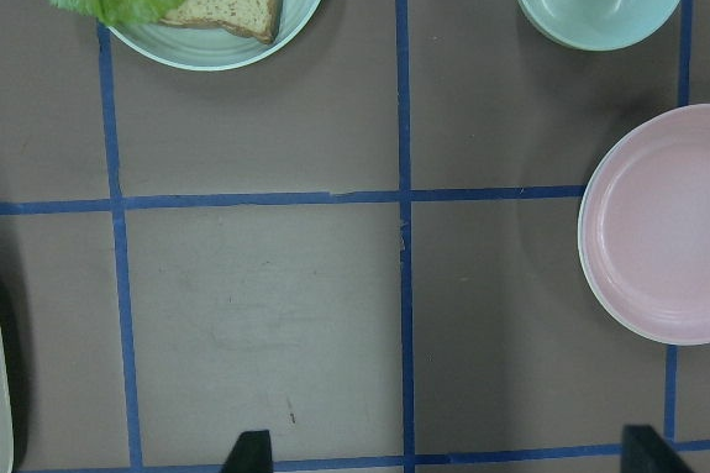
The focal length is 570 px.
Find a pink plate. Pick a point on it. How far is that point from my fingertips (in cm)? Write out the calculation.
Where the fingertips would meet: at (442, 441), depth: about 16.0 cm
Pink plate: at (684, 215), depth: about 49.9 cm
Ahead = object depth - fingertip depth = 49.9 - 16.0 = 33.9 cm
Right of the fingertips: about 23.7 cm
Down from the fingertips: about -7.5 cm
Distance = sqrt(ahead^2 + right^2 + down^2) = sqrt(33.9^2 + 23.7^2 + (-7.5)^2) = 42.0 cm
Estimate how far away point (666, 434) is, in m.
0.53
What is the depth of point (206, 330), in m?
0.50
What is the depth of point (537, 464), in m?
0.53
